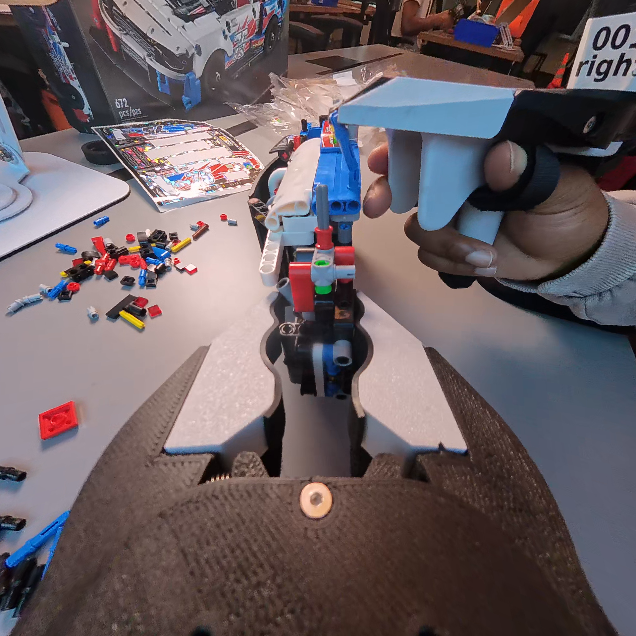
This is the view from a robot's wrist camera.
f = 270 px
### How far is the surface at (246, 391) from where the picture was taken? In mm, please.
About 77 millimeters.

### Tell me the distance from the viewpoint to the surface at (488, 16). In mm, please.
About 2425 millimeters.

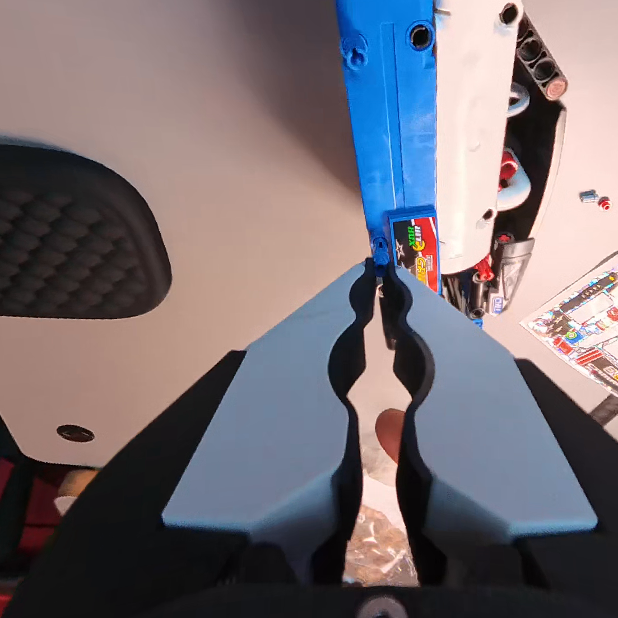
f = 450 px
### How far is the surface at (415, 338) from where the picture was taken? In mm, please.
About 98 millimeters.

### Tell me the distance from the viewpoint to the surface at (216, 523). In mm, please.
About 67 millimeters.

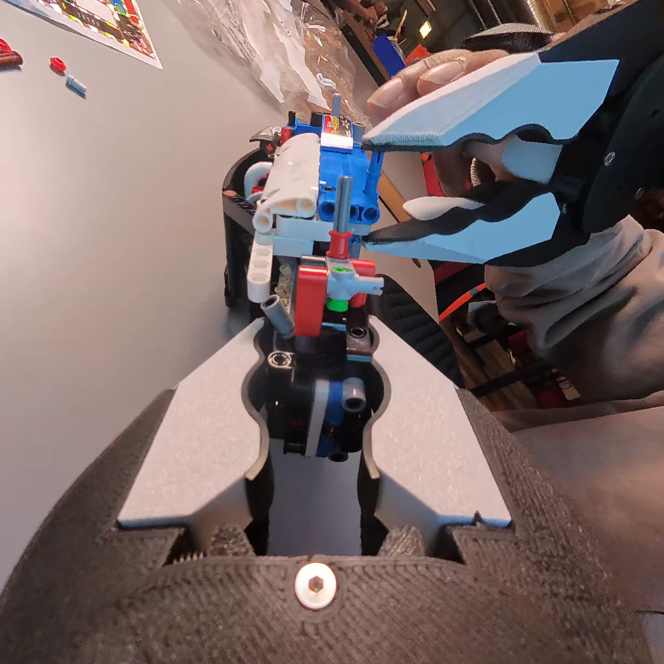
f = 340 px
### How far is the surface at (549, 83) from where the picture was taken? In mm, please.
About 132 millimeters.

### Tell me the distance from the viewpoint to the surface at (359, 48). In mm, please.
About 2516 millimeters.

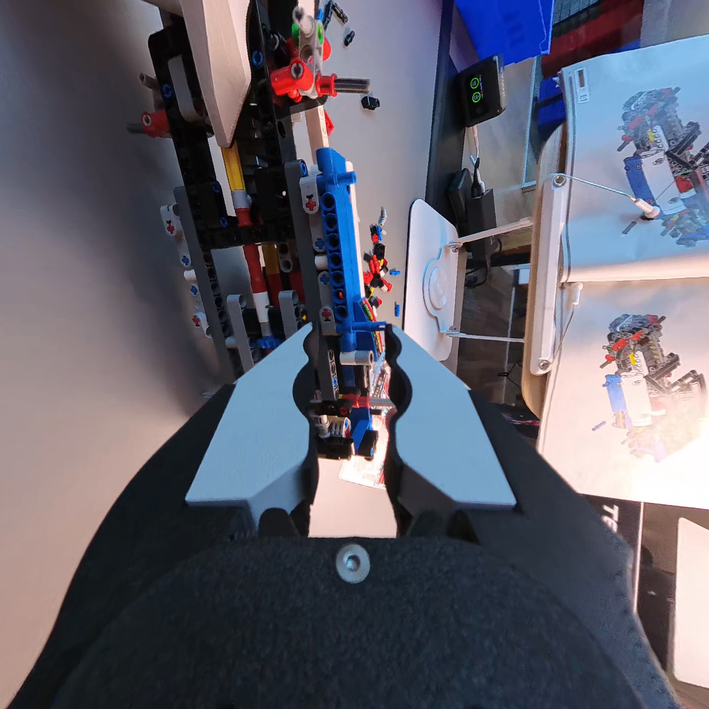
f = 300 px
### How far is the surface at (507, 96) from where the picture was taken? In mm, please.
About 2759 millimeters.

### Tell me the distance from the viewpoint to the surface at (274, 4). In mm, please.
About 133 millimeters.

